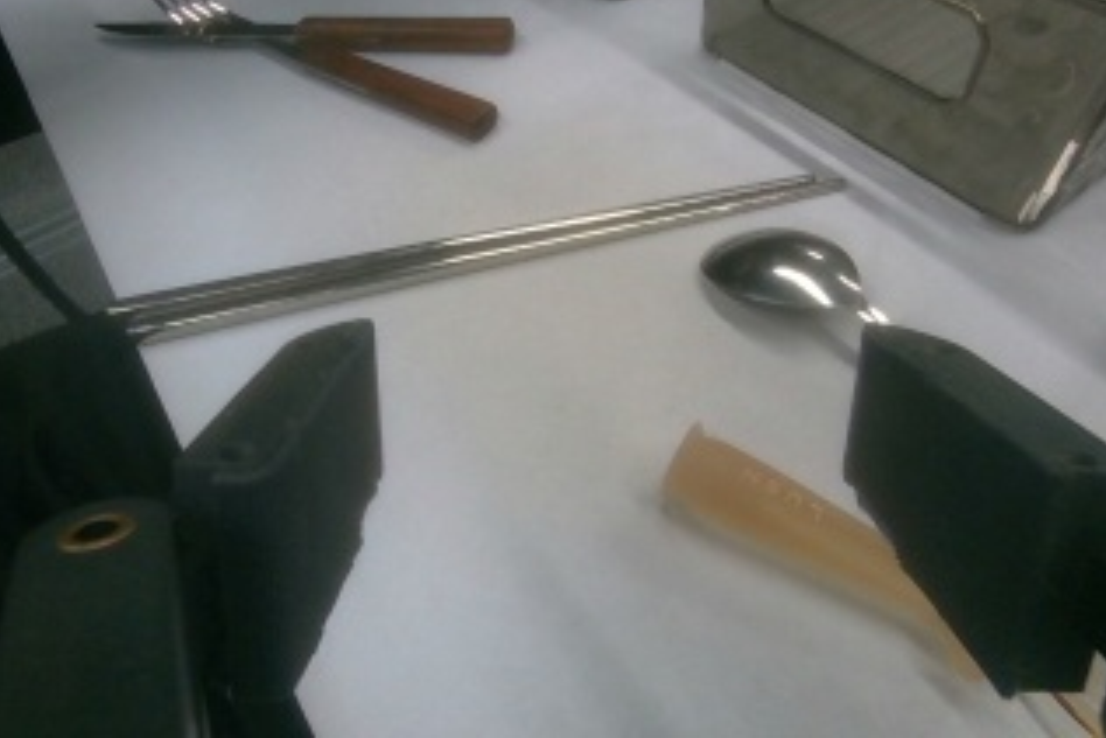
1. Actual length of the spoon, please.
4.5 centimetres
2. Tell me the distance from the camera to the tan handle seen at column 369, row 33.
33.3 centimetres
